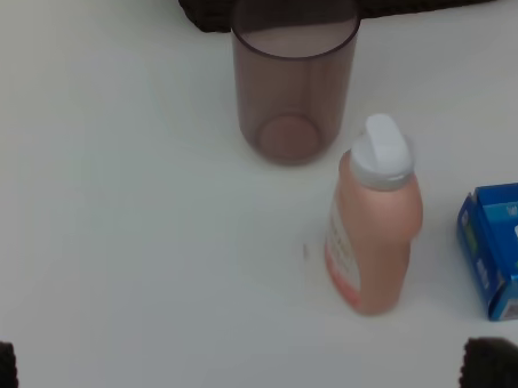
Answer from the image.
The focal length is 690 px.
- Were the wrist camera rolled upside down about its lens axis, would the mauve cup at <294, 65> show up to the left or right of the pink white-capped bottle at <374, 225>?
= right
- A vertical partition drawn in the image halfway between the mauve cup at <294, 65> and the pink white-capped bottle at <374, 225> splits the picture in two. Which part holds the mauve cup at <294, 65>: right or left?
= left
